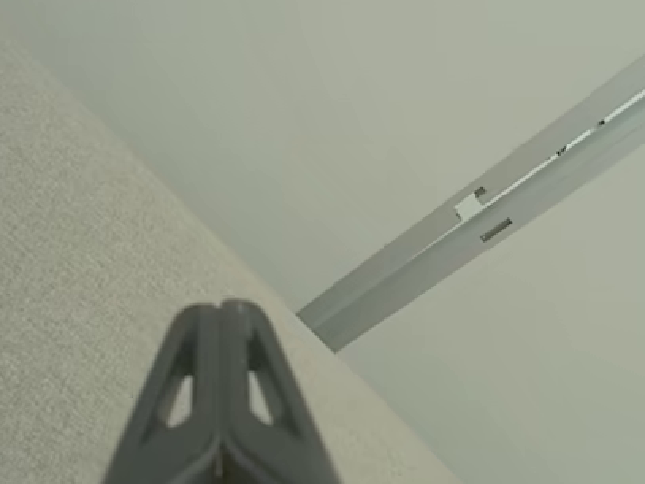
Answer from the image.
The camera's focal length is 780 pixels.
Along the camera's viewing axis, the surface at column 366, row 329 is 905 mm out.
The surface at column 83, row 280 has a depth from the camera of 330 mm.
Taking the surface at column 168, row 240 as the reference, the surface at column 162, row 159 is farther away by 360 mm.
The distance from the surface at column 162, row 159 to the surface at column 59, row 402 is 551 mm.
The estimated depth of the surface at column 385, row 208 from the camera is 842 mm.
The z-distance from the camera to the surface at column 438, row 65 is 781 mm.
